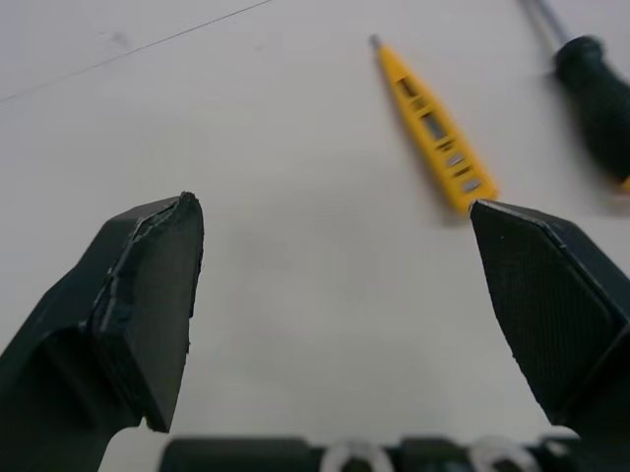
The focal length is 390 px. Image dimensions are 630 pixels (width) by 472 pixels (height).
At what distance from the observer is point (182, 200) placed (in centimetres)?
8.7

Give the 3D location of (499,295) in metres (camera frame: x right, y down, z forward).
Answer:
(0.041, 0.013, 0.085)

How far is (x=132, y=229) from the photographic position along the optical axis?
6.7 cm

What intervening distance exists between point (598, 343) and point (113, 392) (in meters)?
0.074

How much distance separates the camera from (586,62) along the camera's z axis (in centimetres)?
20.4

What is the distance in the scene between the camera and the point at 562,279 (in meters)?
0.063

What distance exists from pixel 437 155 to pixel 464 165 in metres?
0.013

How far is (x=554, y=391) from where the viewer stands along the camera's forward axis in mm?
67

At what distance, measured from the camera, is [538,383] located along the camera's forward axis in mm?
71

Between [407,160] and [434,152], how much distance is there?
13mm

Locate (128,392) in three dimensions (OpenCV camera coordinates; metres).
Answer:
(-0.029, 0.025, 0.061)

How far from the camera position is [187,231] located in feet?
0.282

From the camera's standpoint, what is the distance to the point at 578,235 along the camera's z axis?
0.067m

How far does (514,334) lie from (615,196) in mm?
131

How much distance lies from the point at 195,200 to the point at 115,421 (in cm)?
5.0

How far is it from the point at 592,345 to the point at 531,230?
0.023 m

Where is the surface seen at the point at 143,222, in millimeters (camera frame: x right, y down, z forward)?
(-31, -2, 69)

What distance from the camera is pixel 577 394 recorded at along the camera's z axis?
62 millimetres
